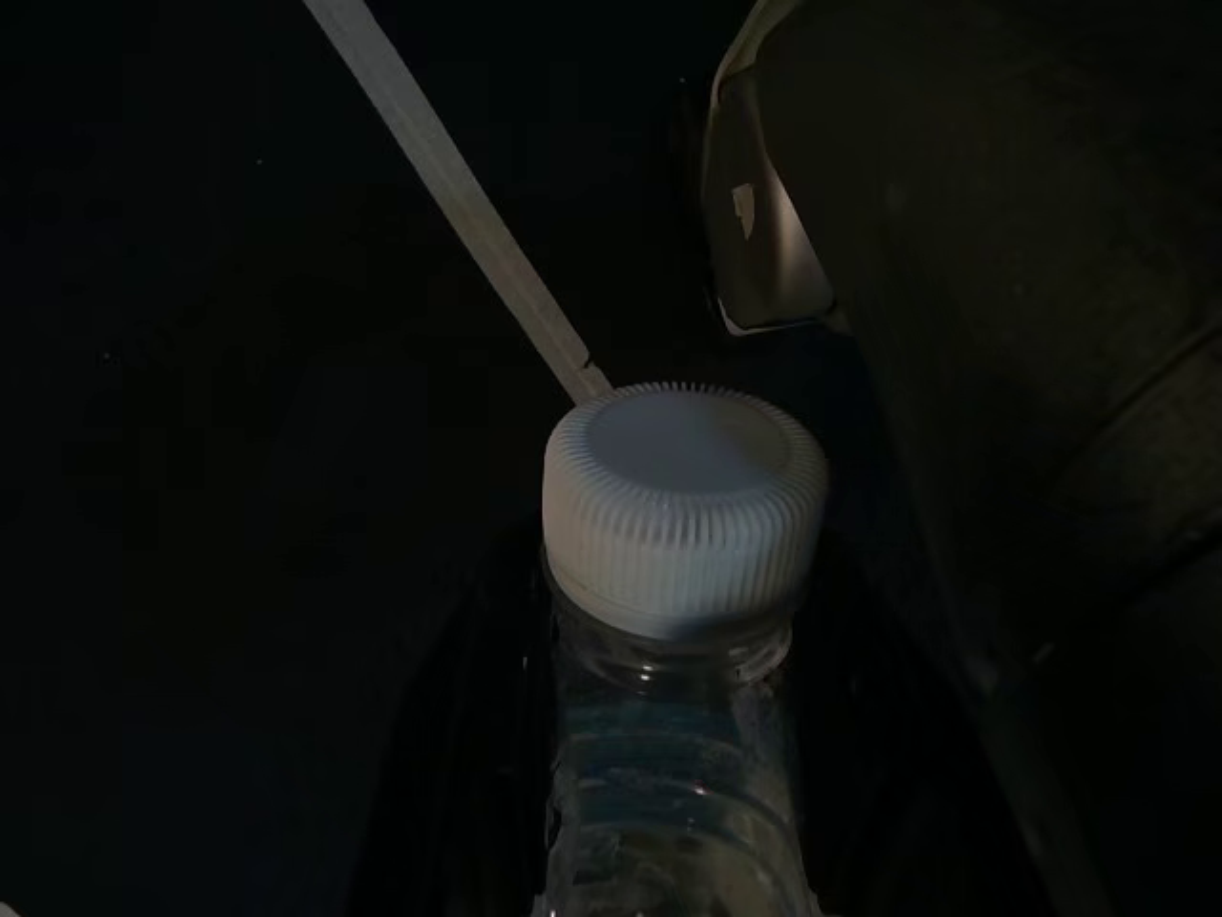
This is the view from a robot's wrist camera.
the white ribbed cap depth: 70 millimetres
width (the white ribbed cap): 26 millimetres
